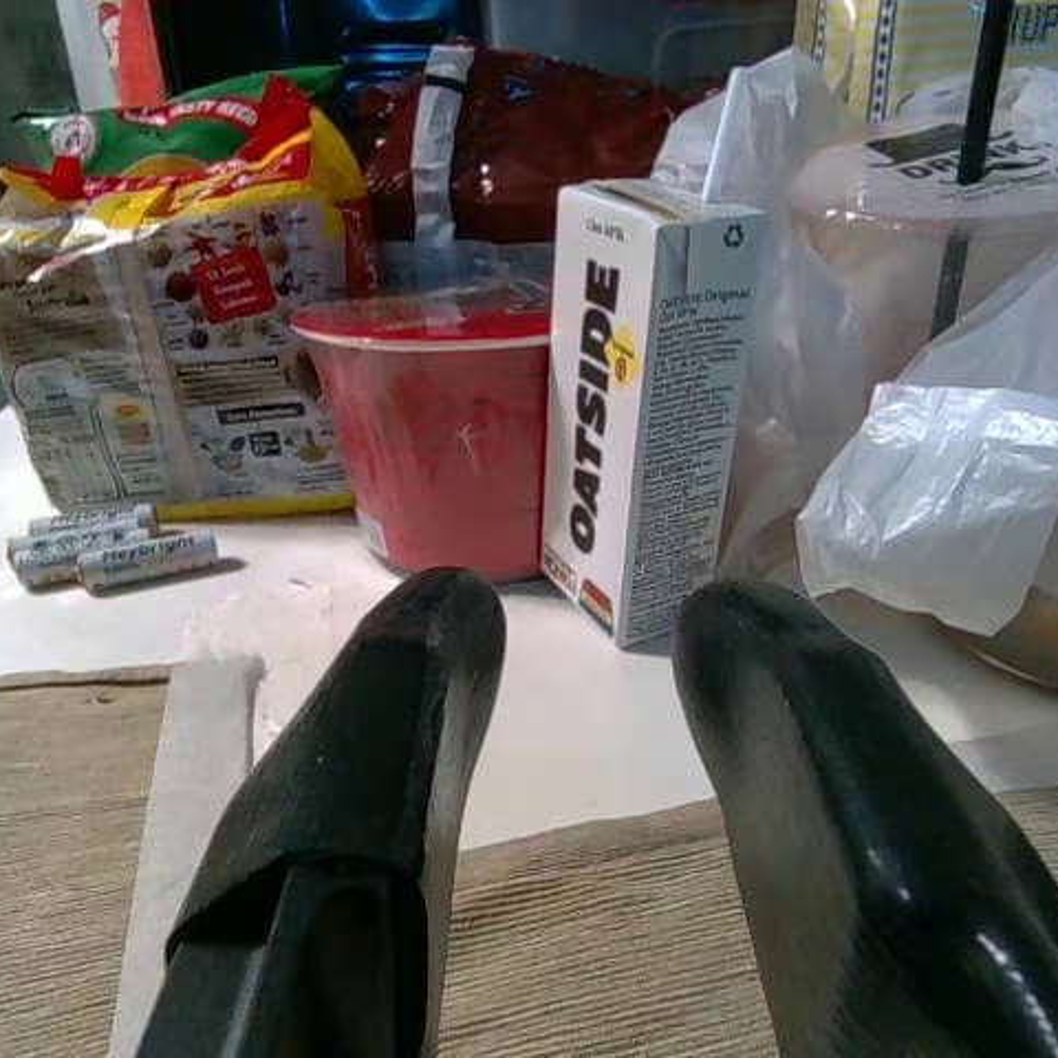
Input: I need the tall white Oatside carton at <649, 397> at the dark straw. Do I move it left or right in the picture?
[A] left [B] right
Output: B
Input: Moving the dark straw horizontally to reach the printed snack bag at <168, 333>: right or left?
[A] left [B] right
Output: A
Input: relative to the red plastic tub at <444, 455>, is the printed snack bag at <168, 333> left or right in the picture?
[A] right [B] left
Output: B
Input: compared to the printed snack bag at <168, 333>, is the dark straw closer to or farther from the camera?
[A] farther [B] closer
Output: B
Input: Which is it for the tall white Oatside carton at <649, 397> to reach the printed snack bag at <168, 333>: farther from the camera, or closer to it?
[A] closer [B] farther
Output: B
Input: Moving the dark straw toward the tall white Oatside carton at <649, 397>: up or down, as seen in the picture?
[A] up [B] down
Output: B
Input: If the robot picked up the red plastic tub at <444, 455>, which way would it have to carry it in the image to reach the dark straw, down or up?
[A] up [B] down
Output: A
Input: Vertically in the frame, which direction is the dark straw from the printed snack bag at <168, 333>: down or up?
[A] up [B] down
Output: A
